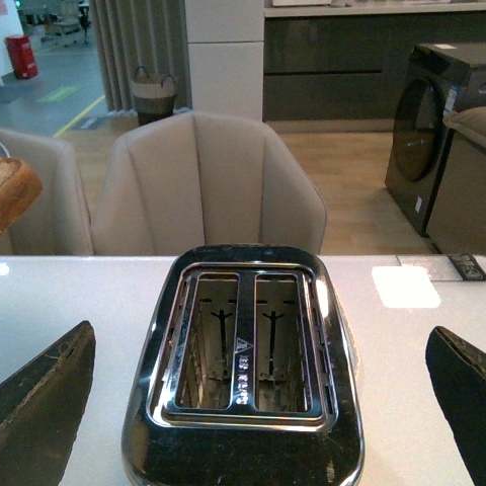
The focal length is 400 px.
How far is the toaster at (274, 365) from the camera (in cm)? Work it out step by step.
True size: about 13.1 cm
Opposite edges: (139, 365), (352, 365)
Size in pixels = 352 - 139 = 213 px
Distance from the camera = focal length * true size / size in pixels = 400 * 13.1 / 213 = 24.6 cm
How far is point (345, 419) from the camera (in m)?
0.21
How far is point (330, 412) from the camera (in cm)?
21.8
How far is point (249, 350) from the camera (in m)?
0.26
